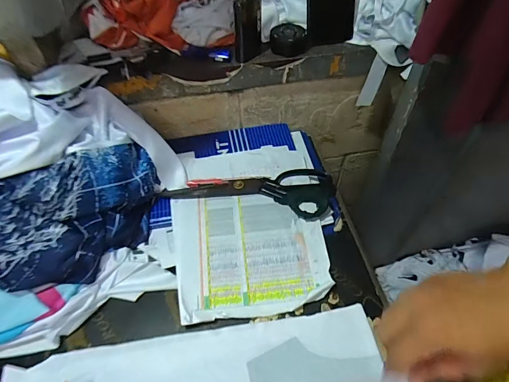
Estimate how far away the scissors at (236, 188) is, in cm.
57.2
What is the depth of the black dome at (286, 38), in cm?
55.9
